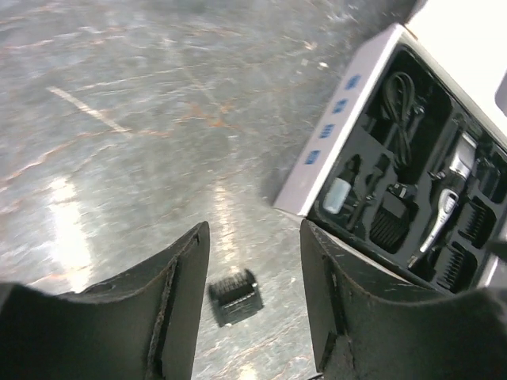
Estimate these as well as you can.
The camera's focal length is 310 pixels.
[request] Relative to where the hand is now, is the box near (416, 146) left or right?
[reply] The answer is right.
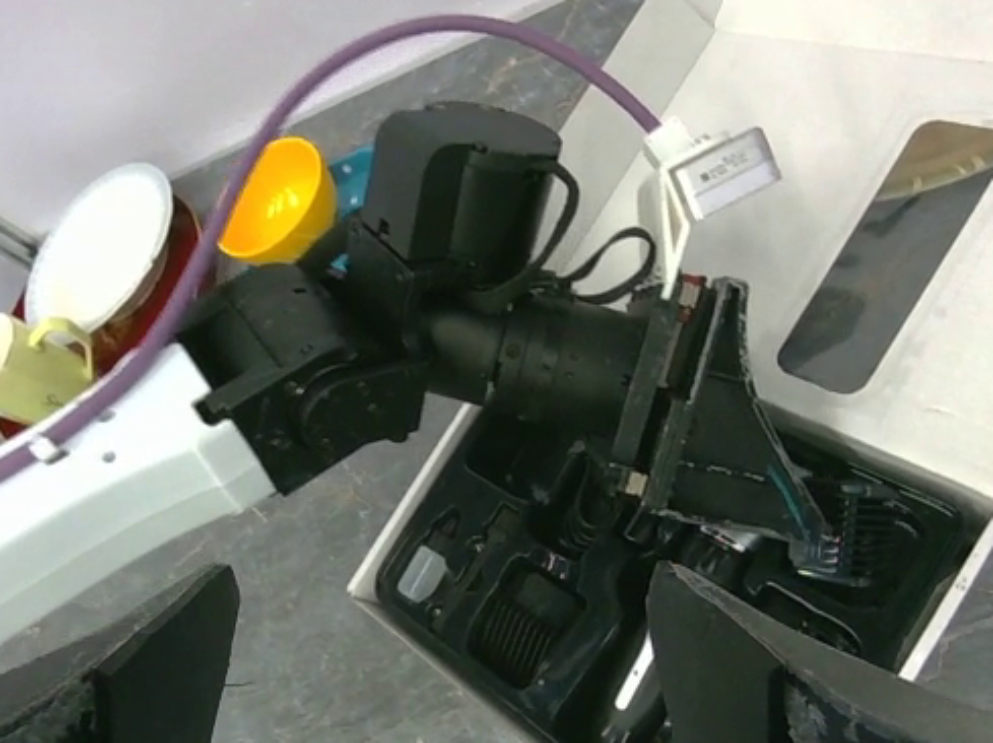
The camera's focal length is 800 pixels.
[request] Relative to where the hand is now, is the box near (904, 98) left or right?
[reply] The answer is right.
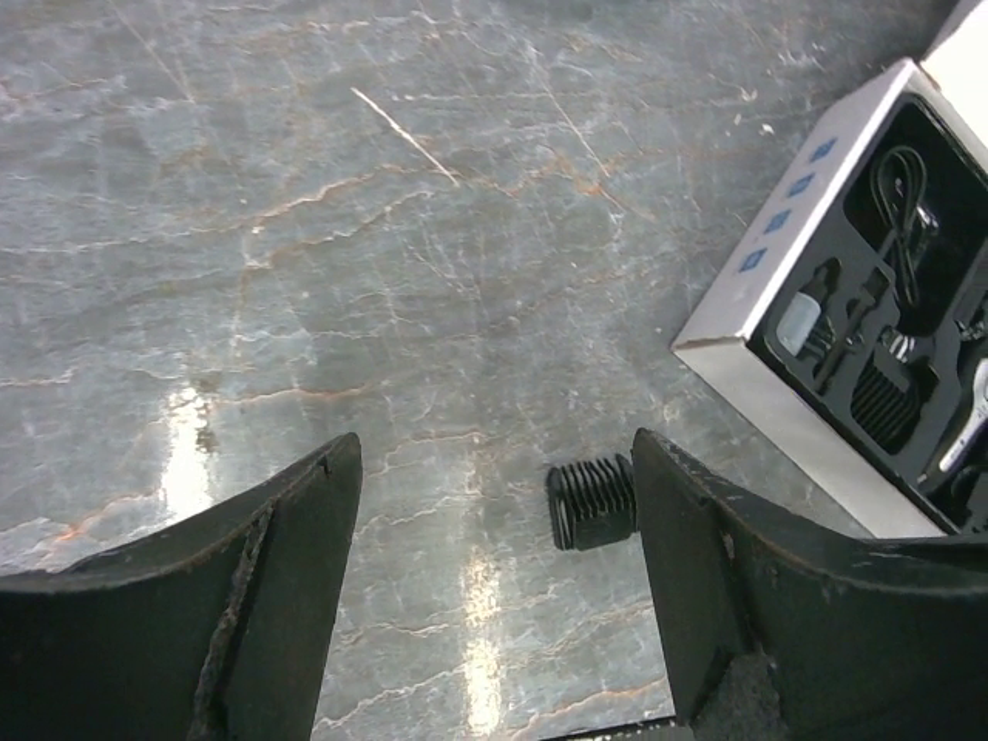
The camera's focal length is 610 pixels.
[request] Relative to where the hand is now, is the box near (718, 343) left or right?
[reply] The answer is right.
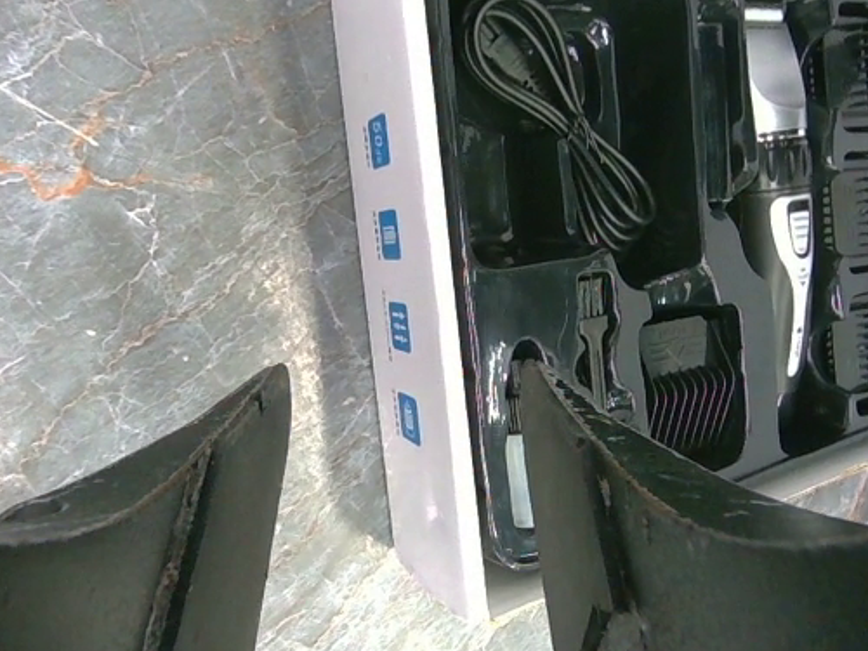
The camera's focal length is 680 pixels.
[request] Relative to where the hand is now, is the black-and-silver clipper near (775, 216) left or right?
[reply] The answer is right.
